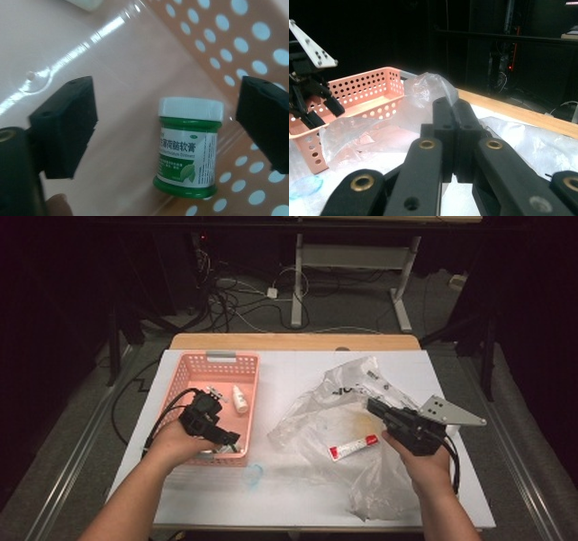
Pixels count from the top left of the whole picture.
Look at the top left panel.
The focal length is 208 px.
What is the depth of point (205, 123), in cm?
11.3
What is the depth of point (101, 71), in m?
0.147
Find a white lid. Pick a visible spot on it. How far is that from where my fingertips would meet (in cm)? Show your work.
Where the fingertips would meet: at (165, 94), depth ≈ 10.8 cm
White lid: at (191, 108), depth ≈ 11.2 cm
Ahead = object depth − fingertip depth = 11.2 − 10.8 = 0.4 cm
Right of the fingertips ≈ 1.4 cm
Down from the fingertips ≈ 0.8 cm
Total distance = √(ahead² + right² + down²) = √(0.4² + 1.4² + 0.8²) = 1.7 cm
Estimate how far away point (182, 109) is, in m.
0.113
